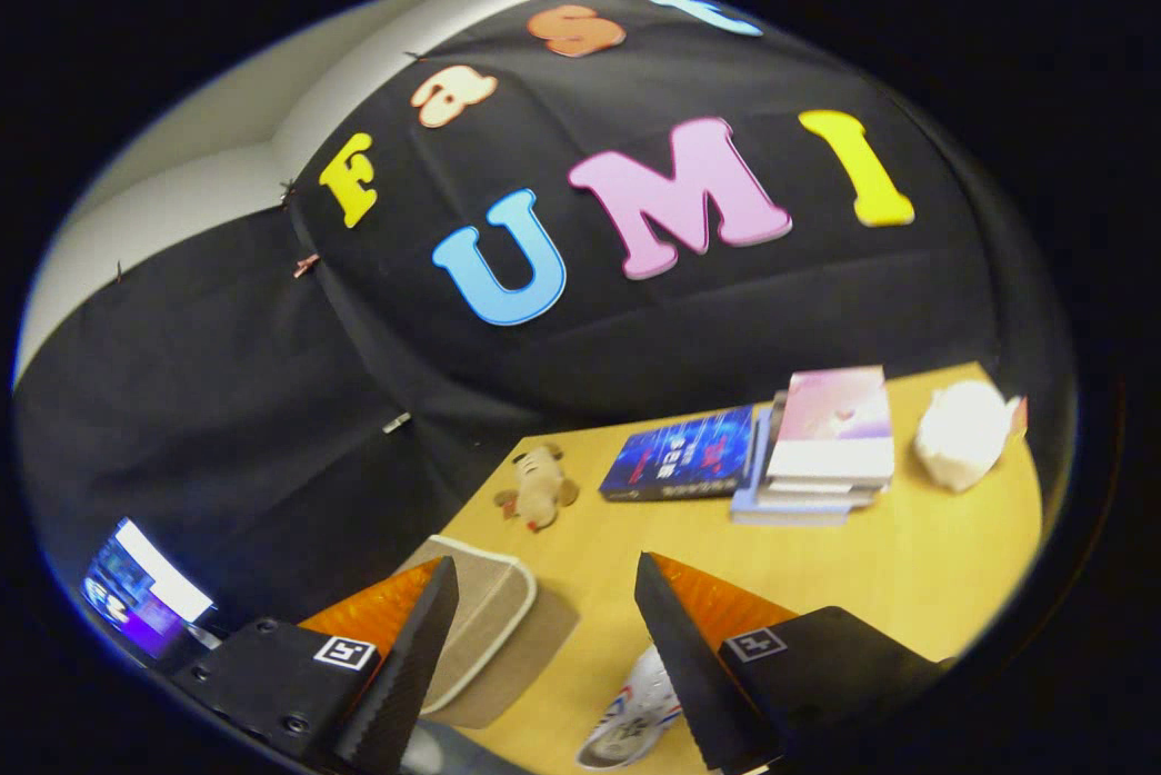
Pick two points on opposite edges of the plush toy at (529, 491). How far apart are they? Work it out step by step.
Real span ≈ 14.7 cm
Edges: (500, 505), (565, 476)
Span in the image = √((565 − 500)² + (505 − 476)²) = 71 px
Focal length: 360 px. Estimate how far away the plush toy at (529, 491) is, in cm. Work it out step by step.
Depth = focal length × real span / span in the image = 360 × 14.7 / 71 = 74.5 cm
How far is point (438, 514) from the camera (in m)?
1.26
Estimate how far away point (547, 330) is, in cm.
89.0
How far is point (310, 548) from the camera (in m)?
0.89
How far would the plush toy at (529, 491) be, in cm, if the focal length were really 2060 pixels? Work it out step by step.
Depth = focal length × real span / span in the image = 2060 × 14.7 / 71 = 426.5 cm
